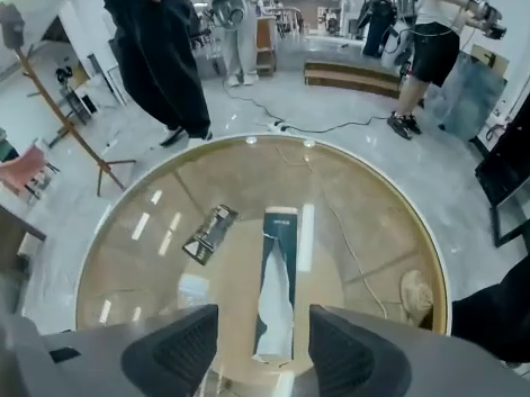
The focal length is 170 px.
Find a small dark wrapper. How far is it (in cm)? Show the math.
Position in the image: (207, 232)
Opposite edges: (191, 258), (229, 208)
Apparent size = √((229 − 191)² + (258 − 208)²) = 63 px
True size ≈ 9.1 cm
Distance from the camera = focal length × true size ÷ apparent size = 170 × 9.1 ÷ 63 = 24.6 cm
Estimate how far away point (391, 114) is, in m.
1.228
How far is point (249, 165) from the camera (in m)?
0.401
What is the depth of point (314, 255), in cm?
46.1
